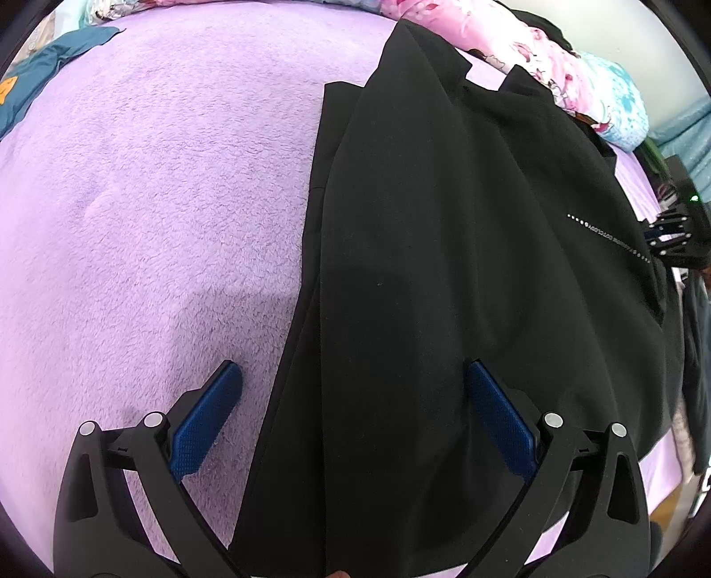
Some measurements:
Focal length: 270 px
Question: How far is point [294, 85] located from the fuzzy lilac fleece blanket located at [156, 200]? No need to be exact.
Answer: Close to 17 cm.

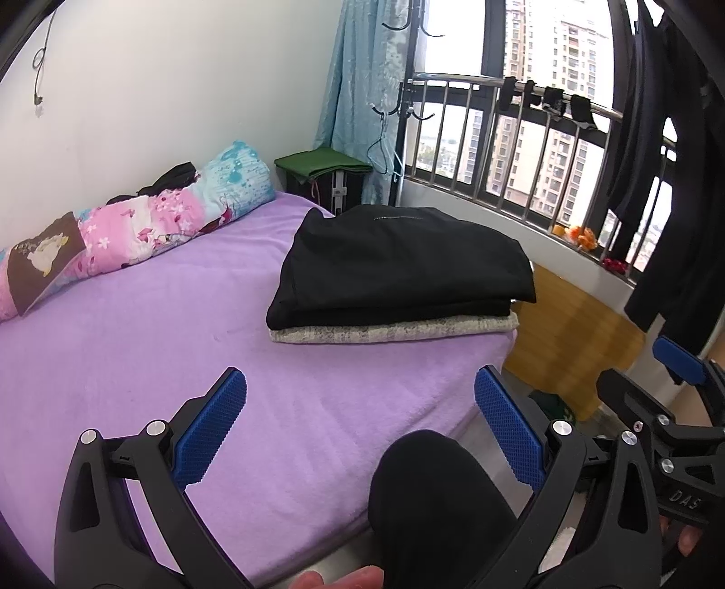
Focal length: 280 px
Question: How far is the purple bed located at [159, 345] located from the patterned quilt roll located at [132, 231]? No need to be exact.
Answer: Close to 62 cm.

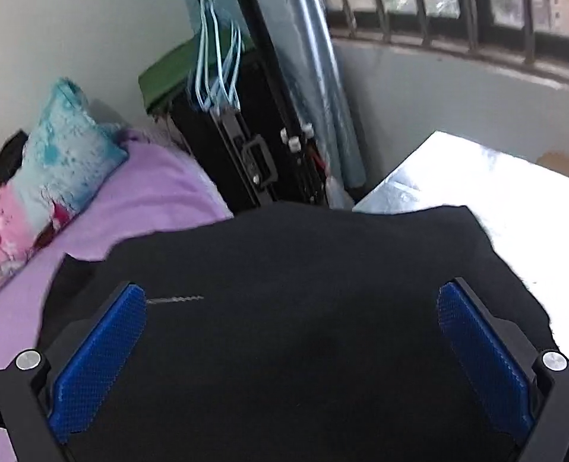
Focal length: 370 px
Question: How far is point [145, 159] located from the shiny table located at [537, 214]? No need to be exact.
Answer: Close to 84 cm.

